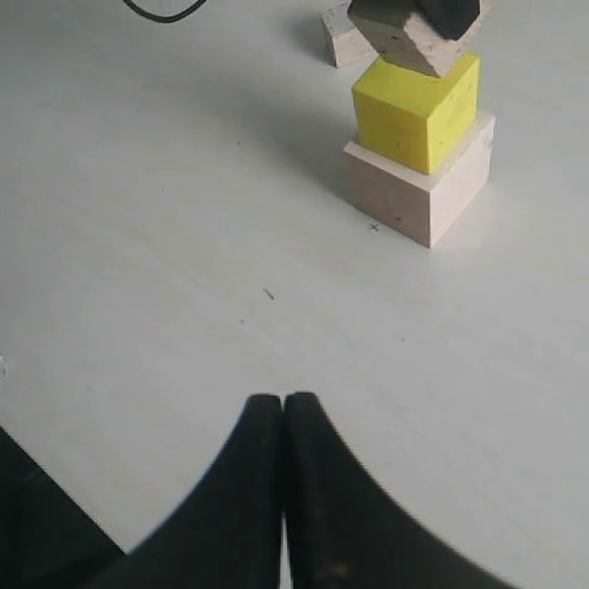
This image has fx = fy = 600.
- How close are the fingertips to the yellow cube @ (415, 115), distance-wise in inches? A rough figure will do.
- about 12 inches
- How far to the side of the end effector does the grained light-wood cube @ (415, 203) lie in inches? A rough figure will do.
- 4 inches right
- After a 6.5 inches push forward along its pointing axis, is the end effector still shy of the grained light-wood cube @ (415, 203)? (Y/N)
- Y
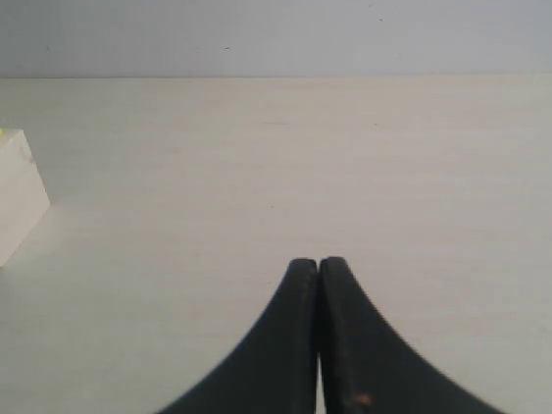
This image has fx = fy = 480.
- How close are the fingertips to the small pale wooden cube, distance-wise in inches? A rough figure will do.
- about 15 inches
